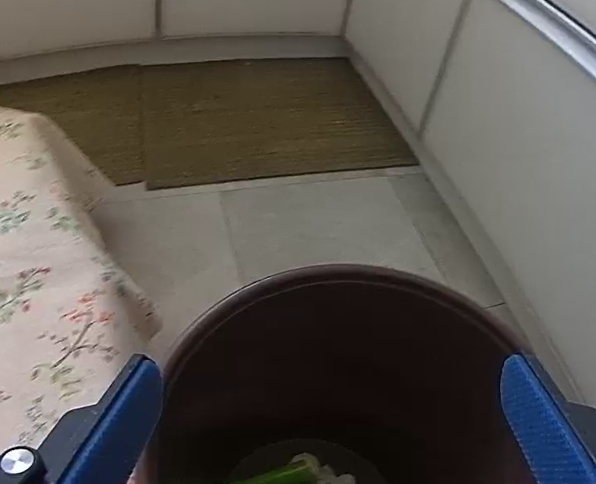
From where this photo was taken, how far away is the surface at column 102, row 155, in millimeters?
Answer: 780 millimeters
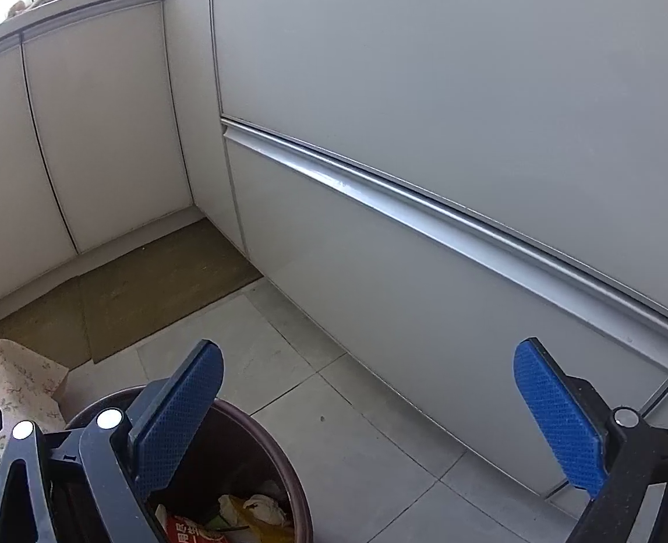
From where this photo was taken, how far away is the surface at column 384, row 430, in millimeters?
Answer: 548 millimeters
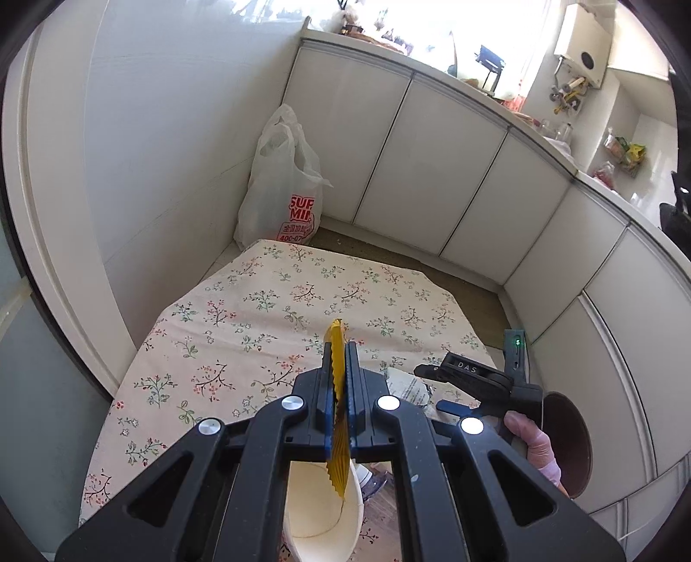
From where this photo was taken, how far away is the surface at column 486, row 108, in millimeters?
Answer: 680 millimeters
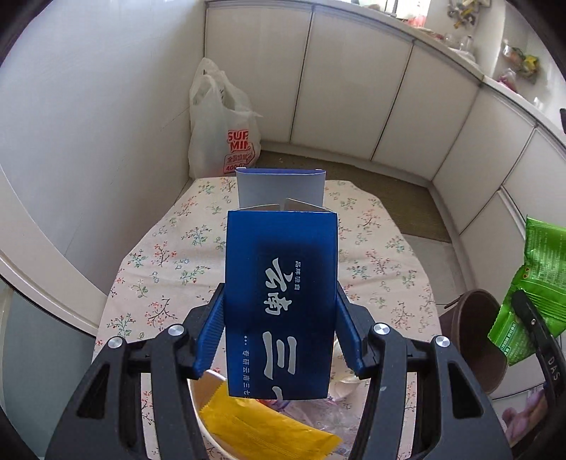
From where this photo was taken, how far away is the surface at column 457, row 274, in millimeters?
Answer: 711 millimeters
